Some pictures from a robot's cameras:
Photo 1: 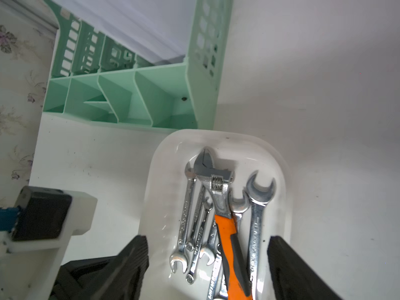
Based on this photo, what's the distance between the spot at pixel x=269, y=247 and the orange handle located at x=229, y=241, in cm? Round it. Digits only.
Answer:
13
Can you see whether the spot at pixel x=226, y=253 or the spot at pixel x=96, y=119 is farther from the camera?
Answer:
spot at pixel x=96, y=119
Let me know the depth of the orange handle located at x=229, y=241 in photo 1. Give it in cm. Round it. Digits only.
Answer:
21
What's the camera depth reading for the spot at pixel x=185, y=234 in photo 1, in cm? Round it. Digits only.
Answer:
25
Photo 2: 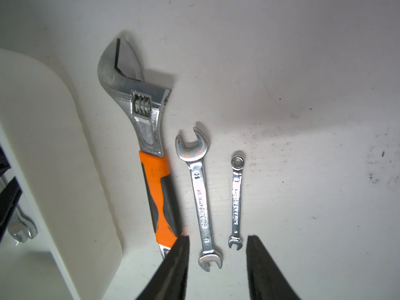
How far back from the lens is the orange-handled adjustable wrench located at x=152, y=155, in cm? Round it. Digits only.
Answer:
15
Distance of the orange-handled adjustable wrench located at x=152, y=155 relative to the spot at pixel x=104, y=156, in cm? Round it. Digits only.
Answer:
6
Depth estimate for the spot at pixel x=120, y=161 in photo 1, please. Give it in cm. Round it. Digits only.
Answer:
34
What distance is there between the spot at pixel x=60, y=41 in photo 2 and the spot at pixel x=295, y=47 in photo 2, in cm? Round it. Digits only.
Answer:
19
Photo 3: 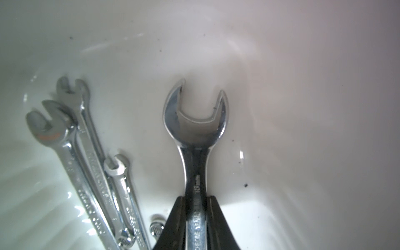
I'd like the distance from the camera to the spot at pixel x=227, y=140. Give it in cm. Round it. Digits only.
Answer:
8
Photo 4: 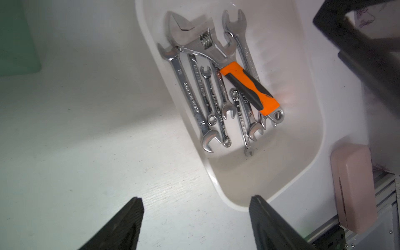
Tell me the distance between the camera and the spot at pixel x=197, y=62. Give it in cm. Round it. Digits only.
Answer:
18
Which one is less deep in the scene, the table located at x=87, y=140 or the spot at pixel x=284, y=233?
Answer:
spot at pixel x=284, y=233
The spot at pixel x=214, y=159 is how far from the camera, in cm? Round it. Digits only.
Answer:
20
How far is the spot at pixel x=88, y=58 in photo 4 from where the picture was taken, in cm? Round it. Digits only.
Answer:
15
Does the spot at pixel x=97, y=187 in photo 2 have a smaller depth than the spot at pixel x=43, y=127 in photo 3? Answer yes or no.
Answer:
No
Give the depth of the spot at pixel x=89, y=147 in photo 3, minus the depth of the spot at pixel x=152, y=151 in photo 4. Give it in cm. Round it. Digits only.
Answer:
-9
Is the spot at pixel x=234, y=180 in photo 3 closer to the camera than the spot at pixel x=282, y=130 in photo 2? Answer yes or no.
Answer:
Yes
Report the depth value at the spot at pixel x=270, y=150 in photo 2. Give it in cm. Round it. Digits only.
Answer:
14
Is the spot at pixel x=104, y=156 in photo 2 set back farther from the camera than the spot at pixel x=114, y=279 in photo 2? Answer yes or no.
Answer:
No
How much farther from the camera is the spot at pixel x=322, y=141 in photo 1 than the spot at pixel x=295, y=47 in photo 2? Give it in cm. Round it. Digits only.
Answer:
7
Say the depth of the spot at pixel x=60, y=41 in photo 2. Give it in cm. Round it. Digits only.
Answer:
15
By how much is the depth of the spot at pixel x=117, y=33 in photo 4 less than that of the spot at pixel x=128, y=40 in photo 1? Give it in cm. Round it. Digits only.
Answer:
6
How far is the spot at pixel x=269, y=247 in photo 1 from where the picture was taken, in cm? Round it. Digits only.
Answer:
10
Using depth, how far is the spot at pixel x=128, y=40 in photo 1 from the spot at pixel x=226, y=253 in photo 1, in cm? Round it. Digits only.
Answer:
28
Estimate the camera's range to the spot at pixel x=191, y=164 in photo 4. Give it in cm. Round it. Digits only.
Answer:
19
